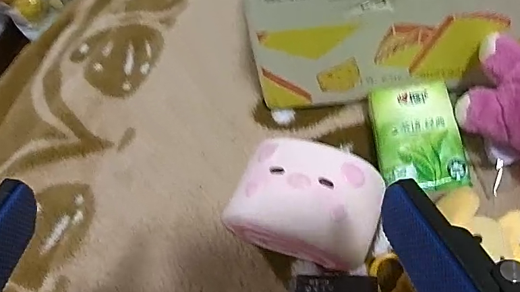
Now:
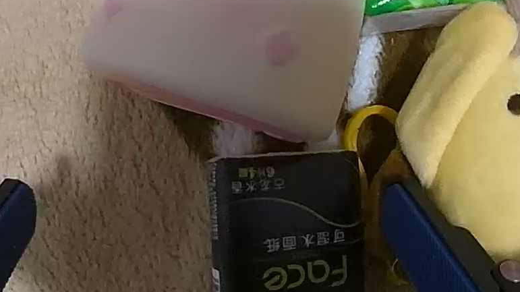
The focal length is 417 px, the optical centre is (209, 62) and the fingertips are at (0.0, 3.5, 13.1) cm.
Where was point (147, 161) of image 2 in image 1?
[248, 281]
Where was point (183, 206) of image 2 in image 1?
out of view
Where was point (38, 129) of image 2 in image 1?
[176, 257]
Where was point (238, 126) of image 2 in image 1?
[307, 262]
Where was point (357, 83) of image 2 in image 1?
[380, 240]
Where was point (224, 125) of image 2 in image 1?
[299, 262]
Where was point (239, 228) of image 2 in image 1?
out of view
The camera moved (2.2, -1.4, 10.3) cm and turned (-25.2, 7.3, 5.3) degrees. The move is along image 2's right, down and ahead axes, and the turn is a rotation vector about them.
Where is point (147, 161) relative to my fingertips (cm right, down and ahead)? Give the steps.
Match in image 1: (248, 281)
Lens distortion: too large to triangulate
Depth ≈ 14.4 cm
Right of the camera = (x - centre x) * depth / focal length = (147 - 209) * 14.4 / 417 = -2.1 cm
Down from the camera = (y - centre y) * depth / focal length = (161 - 62) * 14.4 / 417 = 3.4 cm
Offset = (right, down, depth) - fingertips = (-2.1, 3.4, 14.4) - (0.0, 3.5, 13.1) = (-2.1, -0.1, 1.3) cm
Between the fingers? maybe
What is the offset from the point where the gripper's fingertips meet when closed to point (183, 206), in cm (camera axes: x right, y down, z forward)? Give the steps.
Match in image 1: out of view, so can't triangulate
Depth ≈ 13.7 cm
Right of the camera ≈ -0.9 cm
Down from the camera ≈ 4.9 cm
Offset = (right, down, depth) - fingertips = (-0.9, 4.9, 13.7) - (0.0, 3.5, 13.1) = (-0.9, 1.4, 0.6) cm
Between the fingers? maybe
